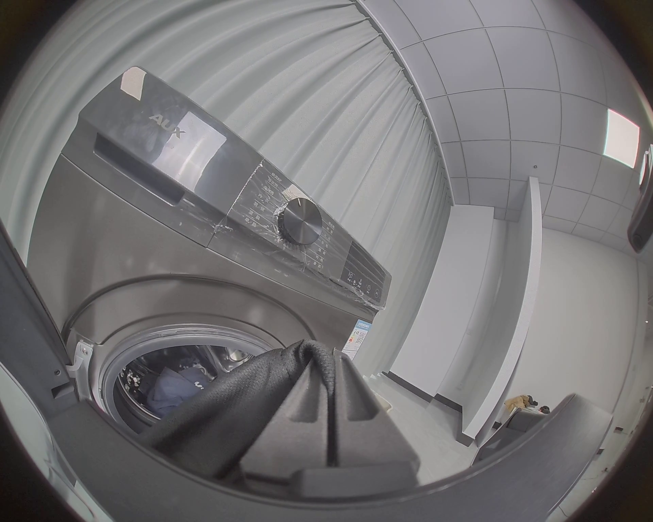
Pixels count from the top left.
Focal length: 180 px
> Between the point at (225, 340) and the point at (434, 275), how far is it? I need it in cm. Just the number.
276.9
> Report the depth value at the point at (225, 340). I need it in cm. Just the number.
19.7
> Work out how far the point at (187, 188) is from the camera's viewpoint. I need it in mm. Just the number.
131
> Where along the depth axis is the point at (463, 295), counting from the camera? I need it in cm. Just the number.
201.0
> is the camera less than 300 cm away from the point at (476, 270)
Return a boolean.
True
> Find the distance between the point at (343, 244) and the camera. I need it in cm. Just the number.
28.8
